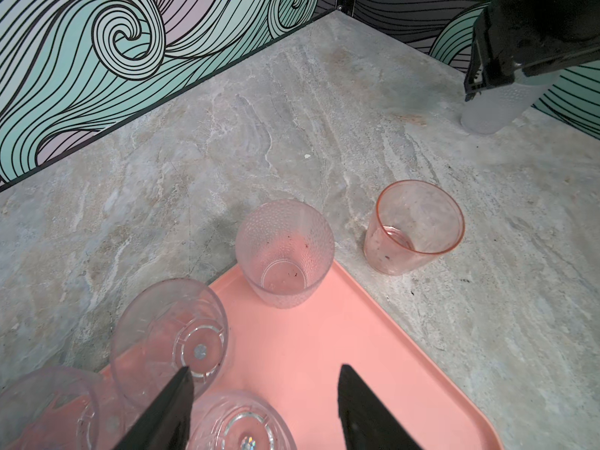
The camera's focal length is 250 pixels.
**How far to the side of the end effector does the salmon-pink tray @ column 288, row 347 lie? I need it in millimetres.**
Something like 23 mm right.

**What forward distance along the gripper's pointing direction separates the fingertips from the salmon-pink tray @ column 288, row 347? I need it in millimetres.**
Looks like 114 mm.

